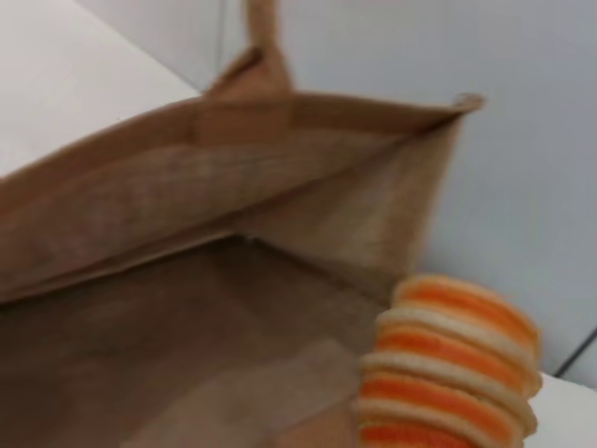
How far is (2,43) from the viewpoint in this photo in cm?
58.1

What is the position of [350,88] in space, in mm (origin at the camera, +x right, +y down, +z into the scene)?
(36, -107, 443)

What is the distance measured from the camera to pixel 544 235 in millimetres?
384

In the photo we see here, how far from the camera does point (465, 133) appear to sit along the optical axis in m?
0.386

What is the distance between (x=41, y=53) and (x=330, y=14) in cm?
32.8

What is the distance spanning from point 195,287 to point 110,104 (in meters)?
0.237

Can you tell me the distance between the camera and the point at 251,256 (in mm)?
429

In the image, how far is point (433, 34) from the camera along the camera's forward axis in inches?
14.56

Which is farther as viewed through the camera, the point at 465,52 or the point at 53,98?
the point at 53,98

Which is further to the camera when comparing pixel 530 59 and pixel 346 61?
pixel 346 61

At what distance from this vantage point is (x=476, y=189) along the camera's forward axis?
40.3cm

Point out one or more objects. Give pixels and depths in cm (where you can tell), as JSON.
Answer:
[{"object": "bread", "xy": [452, 363]}, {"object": "bag", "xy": [187, 280], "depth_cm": 40.7}]

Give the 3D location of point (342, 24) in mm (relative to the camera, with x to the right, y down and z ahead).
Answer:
(28, -149, 421)

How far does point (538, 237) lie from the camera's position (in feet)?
1.272

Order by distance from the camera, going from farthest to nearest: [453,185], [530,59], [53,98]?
[53,98] > [453,185] > [530,59]

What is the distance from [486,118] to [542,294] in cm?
13.5

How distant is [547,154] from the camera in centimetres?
35.0

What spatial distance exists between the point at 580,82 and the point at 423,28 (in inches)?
4.20
